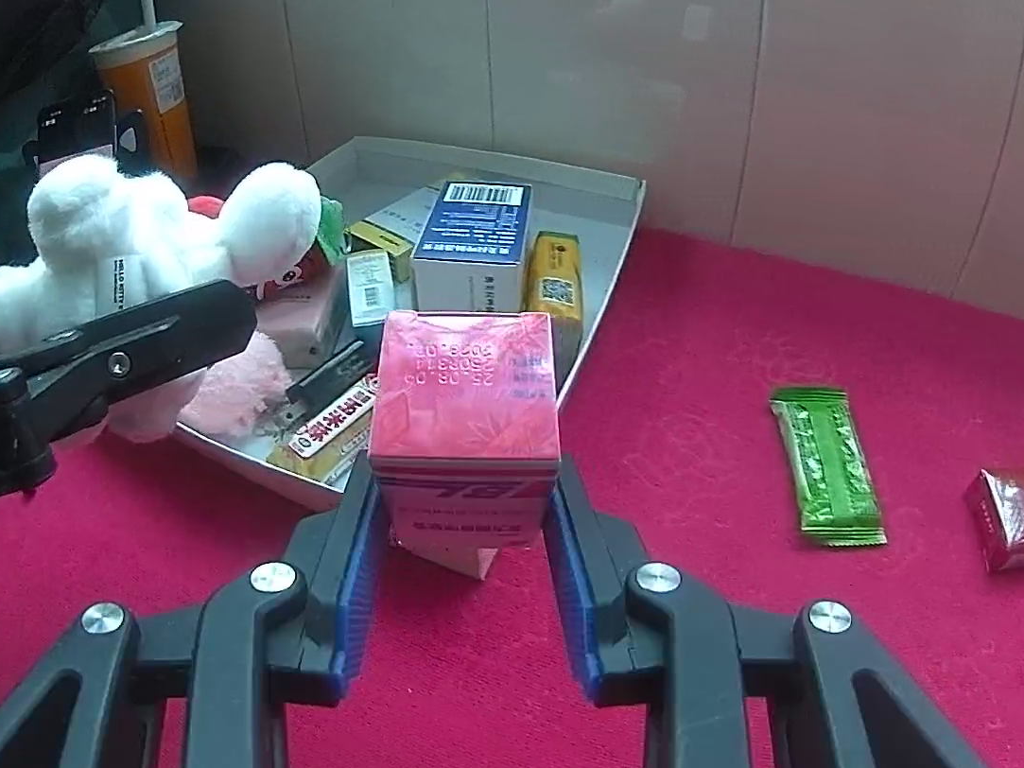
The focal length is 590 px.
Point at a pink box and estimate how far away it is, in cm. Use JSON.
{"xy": [463, 394], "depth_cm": 10.4}
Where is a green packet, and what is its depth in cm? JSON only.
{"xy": [827, 465], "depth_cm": 23.5}
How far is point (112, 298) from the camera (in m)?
0.115
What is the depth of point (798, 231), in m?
0.379
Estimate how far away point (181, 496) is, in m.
0.261
